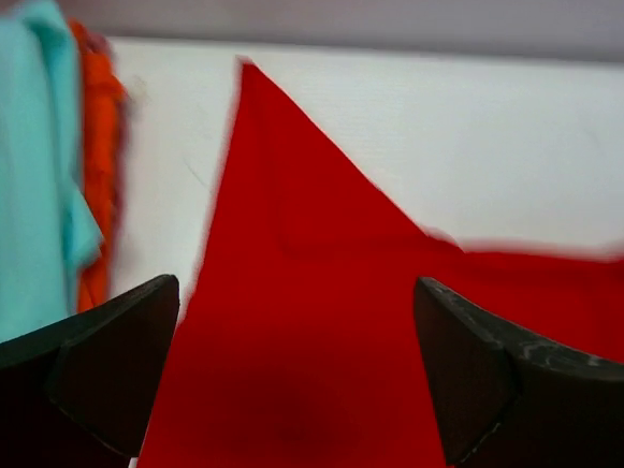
is point (249, 291) closer than 50 cm to the camera
(Y/N)

Y

Between point (301, 120) and point (589, 29), what's the distance (centimetres)? Just the number.

22.8

Quick one: point (589, 29) or point (450, 408), which is farther out from the camera?

point (589, 29)

Which one is deeper in the image, point (228, 45) or point (5, 32)?

point (228, 45)

how far away is point (582, 121) from point (450, 408)
(in centimetres) Just the number.

33.1

Give me the depth of point (301, 120). (in centimetres) Just the number.

33.1

